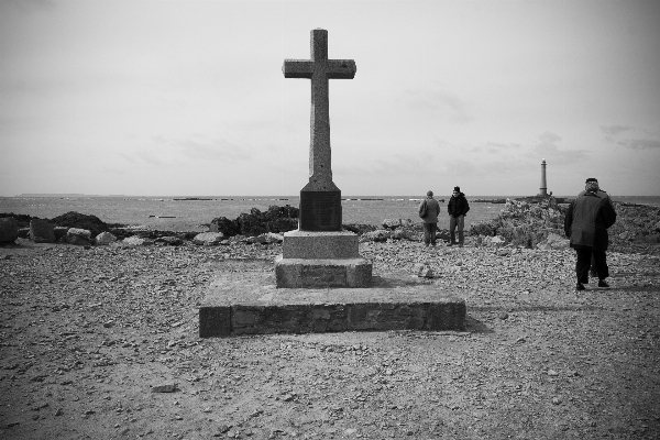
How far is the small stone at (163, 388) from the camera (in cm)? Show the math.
Edge pixels: (151, 390), (178, 388)
Actual size ~ 24.2 cm
Apparent size = sqrt((178 - 151)**2 + (390 - 388)**2) = 27 px
Focal length ~ 490 px
Depth = focal length * actual size / apparent size = 490 * 24.2 / 27 = 439.2 cm
